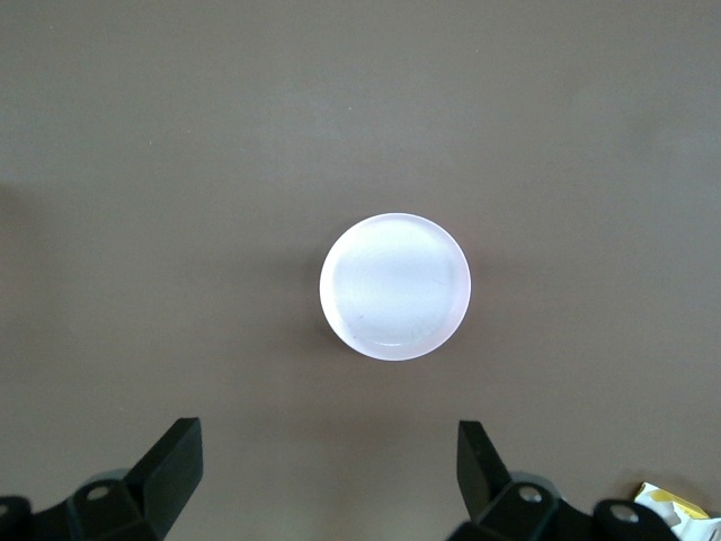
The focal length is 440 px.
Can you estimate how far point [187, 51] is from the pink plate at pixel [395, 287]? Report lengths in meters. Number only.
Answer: 0.372
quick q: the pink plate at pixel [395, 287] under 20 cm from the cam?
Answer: No
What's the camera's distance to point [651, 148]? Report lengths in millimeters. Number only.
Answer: 525
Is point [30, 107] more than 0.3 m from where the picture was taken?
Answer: Yes
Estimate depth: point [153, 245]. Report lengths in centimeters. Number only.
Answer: 54.1
